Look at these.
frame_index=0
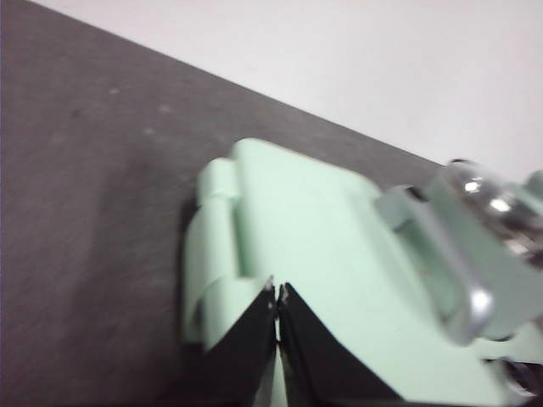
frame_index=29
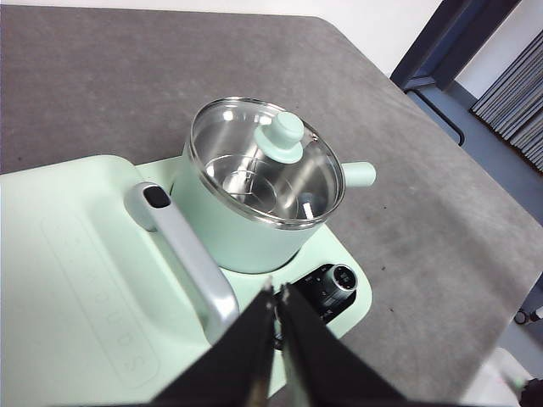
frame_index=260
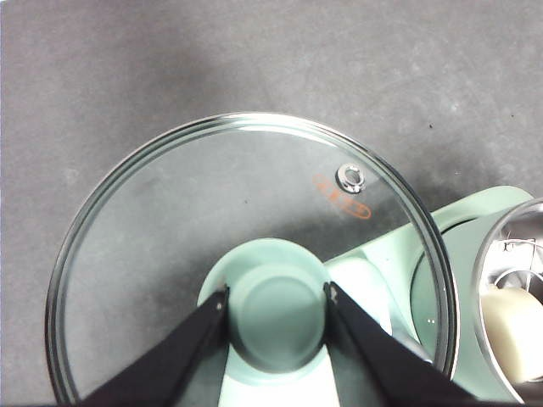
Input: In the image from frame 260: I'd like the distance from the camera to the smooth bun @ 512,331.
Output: It's about 26.0 centimeters away.
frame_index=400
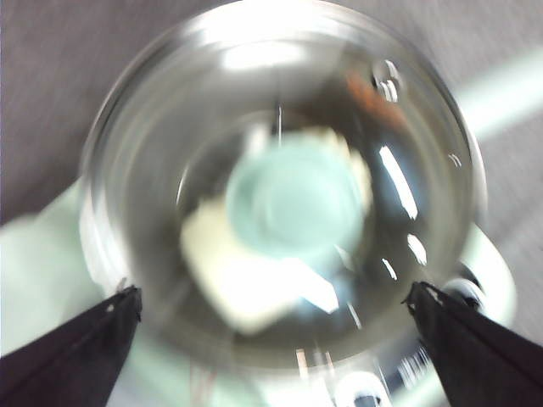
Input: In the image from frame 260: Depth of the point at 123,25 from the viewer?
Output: About 40.8 centimeters.
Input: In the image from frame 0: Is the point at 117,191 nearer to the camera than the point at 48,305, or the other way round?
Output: The point at 48,305 is closest.
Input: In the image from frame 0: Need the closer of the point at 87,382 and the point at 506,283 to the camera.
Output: Closer: the point at 87,382
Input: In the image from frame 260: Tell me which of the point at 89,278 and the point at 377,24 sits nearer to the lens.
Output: The nearer one is the point at 89,278.
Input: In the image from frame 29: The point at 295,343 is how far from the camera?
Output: Maybe 8.8 centimeters.
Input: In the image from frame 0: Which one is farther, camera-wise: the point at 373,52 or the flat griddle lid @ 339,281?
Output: The farther one is the point at 373,52.
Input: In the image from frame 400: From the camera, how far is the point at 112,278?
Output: I'd say 15.3 centimeters.
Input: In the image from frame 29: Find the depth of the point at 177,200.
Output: The point at 177,200 sits about 37.1 centimeters away.
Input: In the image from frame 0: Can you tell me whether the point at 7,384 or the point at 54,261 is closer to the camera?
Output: The point at 7,384.
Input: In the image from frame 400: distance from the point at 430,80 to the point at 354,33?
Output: Estimated: 3.7 centimeters.
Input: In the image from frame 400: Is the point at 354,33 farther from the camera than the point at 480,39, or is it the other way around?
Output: My answer is the point at 480,39.
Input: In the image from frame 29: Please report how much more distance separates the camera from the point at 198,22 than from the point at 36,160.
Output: 33.4 centimeters behind.
